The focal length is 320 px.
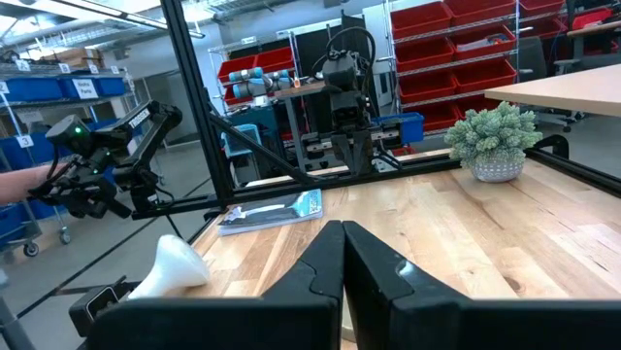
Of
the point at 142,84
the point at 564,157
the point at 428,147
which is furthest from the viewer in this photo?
the point at 142,84

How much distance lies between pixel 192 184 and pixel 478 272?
3.10 meters

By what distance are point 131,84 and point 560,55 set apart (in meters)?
5.09

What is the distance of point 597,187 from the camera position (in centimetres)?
50.8

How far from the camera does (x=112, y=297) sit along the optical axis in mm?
420

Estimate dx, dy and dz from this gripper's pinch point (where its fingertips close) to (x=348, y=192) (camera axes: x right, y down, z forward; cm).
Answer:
(7.3, 1.7, 60.8)

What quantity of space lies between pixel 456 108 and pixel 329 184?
2644 millimetres

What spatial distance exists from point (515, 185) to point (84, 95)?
14.204 ft

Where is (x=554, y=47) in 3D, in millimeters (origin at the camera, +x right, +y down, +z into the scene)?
(2503, -1341, 3232)

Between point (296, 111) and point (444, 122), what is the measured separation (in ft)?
4.67

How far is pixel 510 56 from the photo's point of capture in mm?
3044

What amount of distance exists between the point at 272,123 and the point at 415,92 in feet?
4.79

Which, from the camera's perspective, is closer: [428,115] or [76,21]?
[428,115]

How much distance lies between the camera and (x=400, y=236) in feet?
1.61

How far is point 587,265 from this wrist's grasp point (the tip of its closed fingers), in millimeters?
387

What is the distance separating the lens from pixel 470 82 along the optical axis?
3.04 meters

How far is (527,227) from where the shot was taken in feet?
1.45

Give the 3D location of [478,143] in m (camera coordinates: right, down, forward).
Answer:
(0.296, -0.060, 0.558)

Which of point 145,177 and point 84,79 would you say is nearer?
point 145,177

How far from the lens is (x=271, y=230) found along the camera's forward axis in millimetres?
608

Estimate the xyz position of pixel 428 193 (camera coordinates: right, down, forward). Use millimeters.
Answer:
(229, 33, 621)

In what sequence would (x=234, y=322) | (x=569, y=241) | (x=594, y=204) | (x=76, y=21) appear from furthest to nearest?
(x=76, y=21) → (x=594, y=204) → (x=569, y=241) → (x=234, y=322)

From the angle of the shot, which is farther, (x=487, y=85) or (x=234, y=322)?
(x=487, y=85)

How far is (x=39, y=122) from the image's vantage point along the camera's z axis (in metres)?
3.34

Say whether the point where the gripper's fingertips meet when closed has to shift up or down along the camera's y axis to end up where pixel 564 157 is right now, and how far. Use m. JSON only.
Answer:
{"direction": "up", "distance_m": 0.057}

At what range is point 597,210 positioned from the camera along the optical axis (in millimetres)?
447

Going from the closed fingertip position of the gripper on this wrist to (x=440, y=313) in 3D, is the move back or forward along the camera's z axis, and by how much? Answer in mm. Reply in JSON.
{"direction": "back", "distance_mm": 66}
